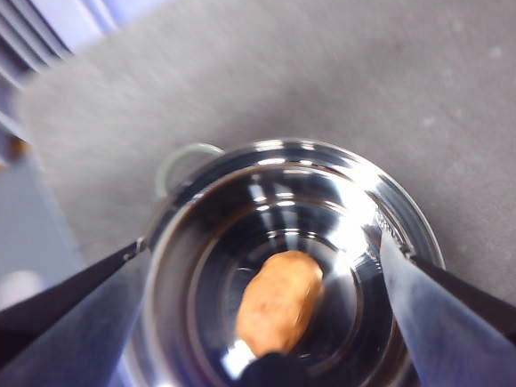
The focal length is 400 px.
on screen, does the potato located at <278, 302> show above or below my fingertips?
below
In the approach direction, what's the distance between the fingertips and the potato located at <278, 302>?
13.9 centimetres
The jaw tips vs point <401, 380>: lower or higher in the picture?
higher
